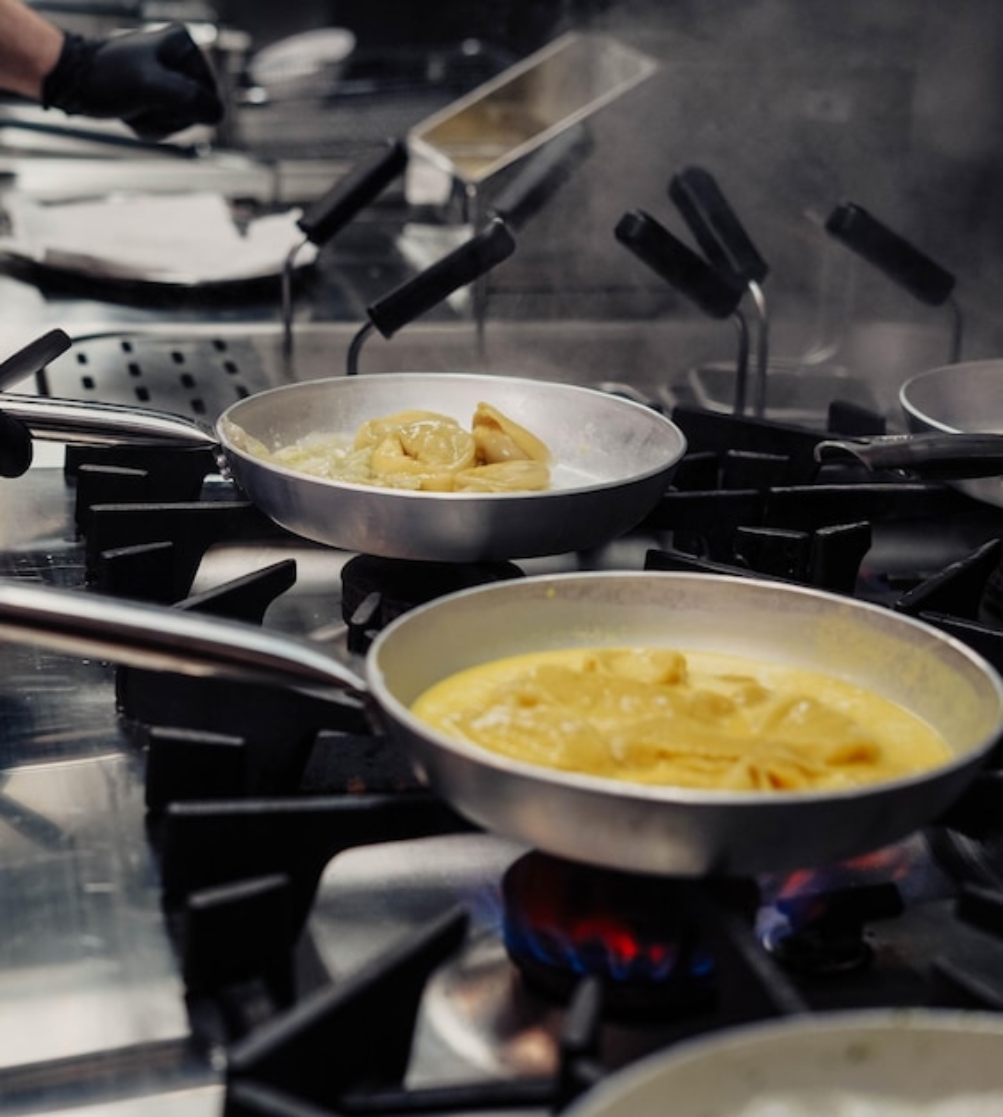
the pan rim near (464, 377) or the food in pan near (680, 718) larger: pan rim
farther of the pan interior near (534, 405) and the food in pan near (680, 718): pan interior
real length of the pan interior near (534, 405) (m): 0.25
